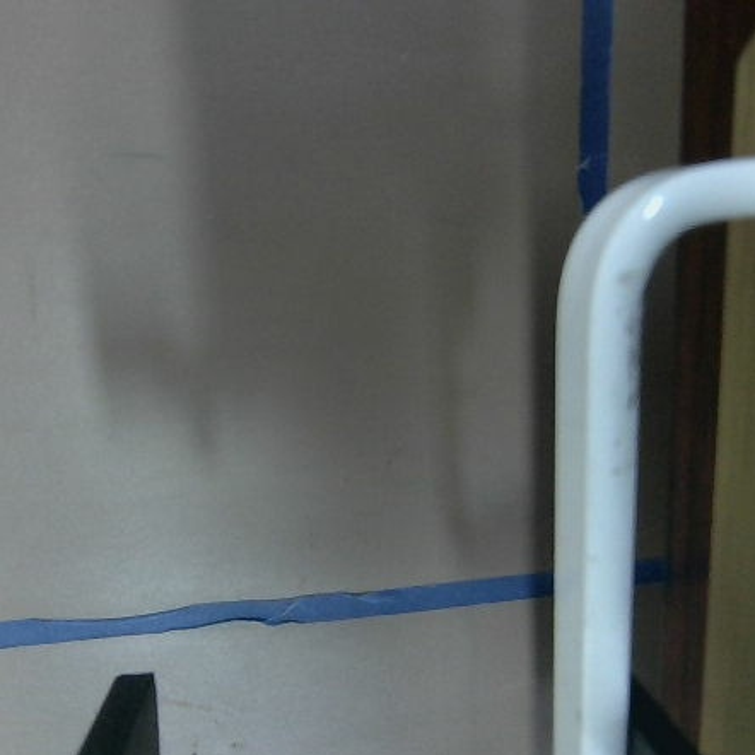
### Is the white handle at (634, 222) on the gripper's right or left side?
right

